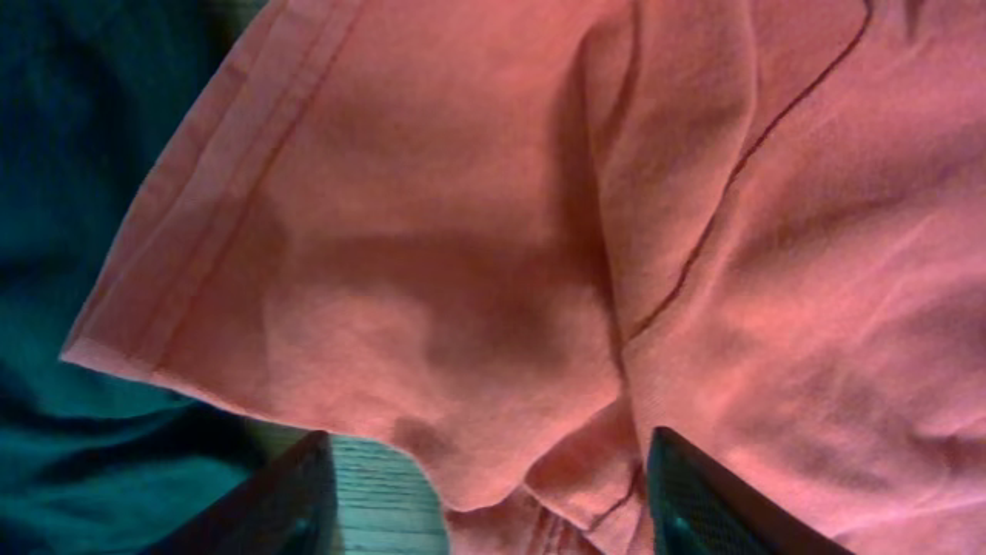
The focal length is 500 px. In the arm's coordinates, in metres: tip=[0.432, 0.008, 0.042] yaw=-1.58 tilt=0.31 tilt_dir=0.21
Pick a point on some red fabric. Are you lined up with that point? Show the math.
Red fabric: pixel (529, 228)
Spot straight below the gripper: (501, 382)
Gap right in the image ≈ 0.007 m
Gap up in the image ≈ 0.041 m
Image right, in the arm's axes = (cos(yaw), sin(yaw)) = (cos(-1.58), sin(-1.58)) = (-0.009, -1.000)
Image up, in the arm's axes = (-sin(yaw), cos(yaw)) = (1.000, -0.009)
Move = gap right × image right + gap up × image up = 0.007 × (-0.009, -1.000) + 0.041 × (1.000, -0.009) = (0.041, -0.007) m
Target = tip + move = (0.432, 0.008) + (0.041, -0.007) = (0.473, 0.001) m
Distance to move = √(0.041² + (-0.007)²) = 0.042 m
Lined up (within 0.02 m)? 0.042 ≥ 0.02, so no
